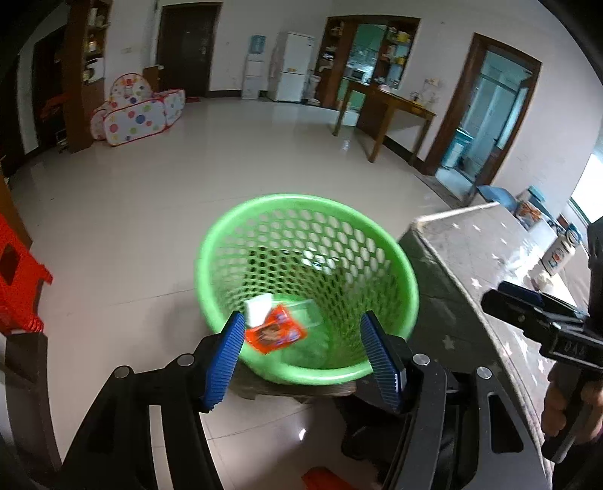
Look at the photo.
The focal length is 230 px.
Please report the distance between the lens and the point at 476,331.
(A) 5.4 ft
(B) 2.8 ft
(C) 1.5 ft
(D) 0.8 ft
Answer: (D) 0.8 ft
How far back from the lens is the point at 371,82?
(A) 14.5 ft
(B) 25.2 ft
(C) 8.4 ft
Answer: (C) 8.4 ft
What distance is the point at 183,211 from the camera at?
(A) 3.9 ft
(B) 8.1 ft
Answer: (A) 3.9 ft
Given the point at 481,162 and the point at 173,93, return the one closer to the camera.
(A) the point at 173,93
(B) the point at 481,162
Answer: (A) the point at 173,93
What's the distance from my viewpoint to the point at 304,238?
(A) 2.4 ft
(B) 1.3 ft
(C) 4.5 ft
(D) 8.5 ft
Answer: (B) 1.3 ft
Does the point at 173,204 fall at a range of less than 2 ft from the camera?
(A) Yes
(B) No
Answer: (B) No
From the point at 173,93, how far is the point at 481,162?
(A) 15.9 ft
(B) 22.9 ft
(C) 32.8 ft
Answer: (A) 15.9 ft
